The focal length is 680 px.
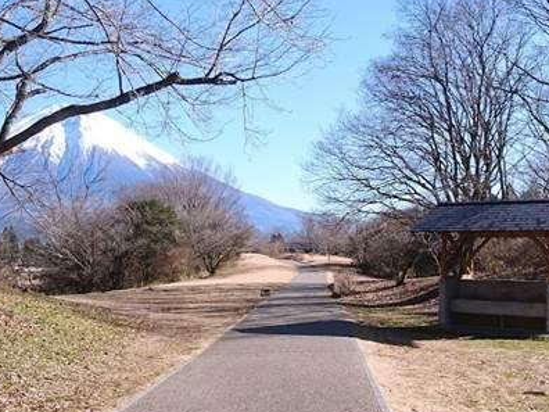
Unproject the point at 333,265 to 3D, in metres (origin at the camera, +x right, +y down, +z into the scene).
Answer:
(5.68, 5.73, 63.88)

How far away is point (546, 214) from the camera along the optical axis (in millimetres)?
16204

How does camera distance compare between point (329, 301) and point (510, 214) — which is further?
point (329, 301)

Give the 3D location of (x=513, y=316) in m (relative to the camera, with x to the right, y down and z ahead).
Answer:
(6.28, 2.91, 17.05)

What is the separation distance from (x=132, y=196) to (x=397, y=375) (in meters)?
46.3

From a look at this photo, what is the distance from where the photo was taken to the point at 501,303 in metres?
16.7

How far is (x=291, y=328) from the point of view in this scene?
1682 centimetres

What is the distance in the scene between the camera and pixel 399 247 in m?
34.3

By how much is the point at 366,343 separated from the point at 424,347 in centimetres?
125

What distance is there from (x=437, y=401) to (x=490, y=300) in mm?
9790

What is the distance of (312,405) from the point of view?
7.81m

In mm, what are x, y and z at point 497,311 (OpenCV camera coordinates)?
(5697, 2695, 16672)

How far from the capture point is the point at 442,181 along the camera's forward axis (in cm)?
2726

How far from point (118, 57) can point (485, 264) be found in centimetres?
2495

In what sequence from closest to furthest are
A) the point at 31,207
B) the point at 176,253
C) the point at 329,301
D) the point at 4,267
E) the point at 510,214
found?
the point at 31,207 → the point at 510,214 → the point at 329,301 → the point at 4,267 → the point at 176,253

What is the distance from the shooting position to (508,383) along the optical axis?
32.0 feet

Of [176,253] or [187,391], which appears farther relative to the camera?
[176,253]

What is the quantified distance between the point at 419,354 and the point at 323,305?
10.9m

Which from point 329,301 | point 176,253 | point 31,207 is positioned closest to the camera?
point 31,207

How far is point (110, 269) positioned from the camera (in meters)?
45.6

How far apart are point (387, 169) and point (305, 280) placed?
655 inches

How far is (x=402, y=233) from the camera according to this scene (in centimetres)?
3116

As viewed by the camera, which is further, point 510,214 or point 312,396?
point 510,214
